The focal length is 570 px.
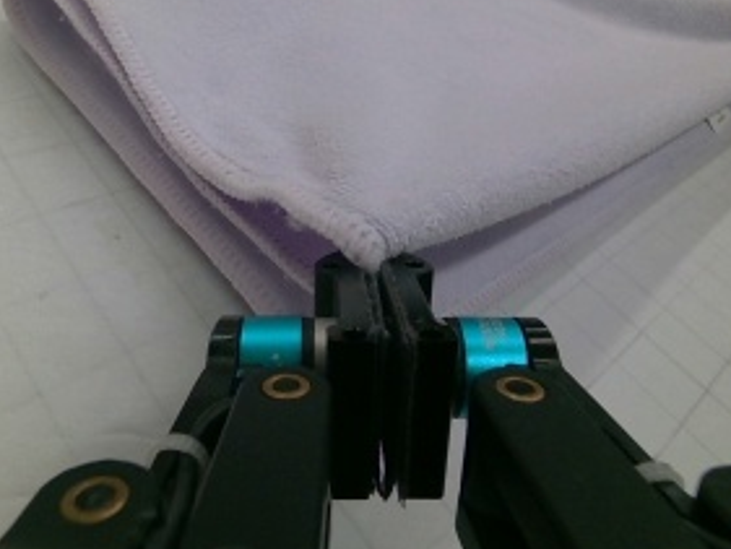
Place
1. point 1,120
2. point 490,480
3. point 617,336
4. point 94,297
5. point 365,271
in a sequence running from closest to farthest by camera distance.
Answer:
point 490,480, point 365,271, point 94,297, point 1,120, point 617,336

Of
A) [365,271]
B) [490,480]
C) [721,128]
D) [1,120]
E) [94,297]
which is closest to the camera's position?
[490,480]

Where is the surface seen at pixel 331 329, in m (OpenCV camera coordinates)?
(-0.005, 0.008, 0.082)

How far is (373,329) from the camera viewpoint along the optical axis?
0.269 ft

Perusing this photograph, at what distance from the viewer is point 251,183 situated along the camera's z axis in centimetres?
11.0

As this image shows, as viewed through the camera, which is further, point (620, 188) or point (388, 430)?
point (620, 188)

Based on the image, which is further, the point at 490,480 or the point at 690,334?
the point at 690,334

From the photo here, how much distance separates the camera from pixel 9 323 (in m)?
0.118

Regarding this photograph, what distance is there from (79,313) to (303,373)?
0.079 m

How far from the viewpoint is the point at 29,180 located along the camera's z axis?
14.5cm

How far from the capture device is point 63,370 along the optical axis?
0.383ft

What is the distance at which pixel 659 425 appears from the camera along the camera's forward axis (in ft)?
0.546

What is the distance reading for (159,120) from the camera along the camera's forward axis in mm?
123

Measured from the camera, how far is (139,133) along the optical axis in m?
0.150

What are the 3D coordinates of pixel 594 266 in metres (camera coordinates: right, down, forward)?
(0.079, -0.003, 0.204)

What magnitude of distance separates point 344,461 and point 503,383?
1.02 inches

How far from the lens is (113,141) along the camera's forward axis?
0.155m

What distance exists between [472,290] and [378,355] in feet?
0.312

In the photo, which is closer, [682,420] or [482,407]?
[482,407]

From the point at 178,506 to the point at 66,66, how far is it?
15.5 cm

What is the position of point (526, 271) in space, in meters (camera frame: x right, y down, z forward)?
(0.052, -0.001, 0.188)

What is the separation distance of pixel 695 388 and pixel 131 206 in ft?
0.577
